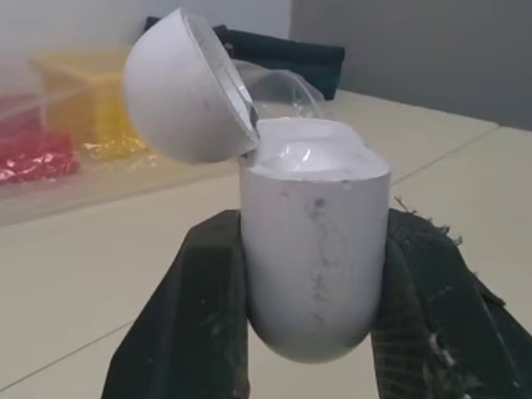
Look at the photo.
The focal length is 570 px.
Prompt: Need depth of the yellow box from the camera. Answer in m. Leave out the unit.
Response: 0.511

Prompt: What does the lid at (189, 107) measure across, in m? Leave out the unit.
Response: 0.016

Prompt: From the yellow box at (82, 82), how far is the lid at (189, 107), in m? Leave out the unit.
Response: 0.469

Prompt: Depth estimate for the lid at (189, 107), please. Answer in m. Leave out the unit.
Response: 0.074

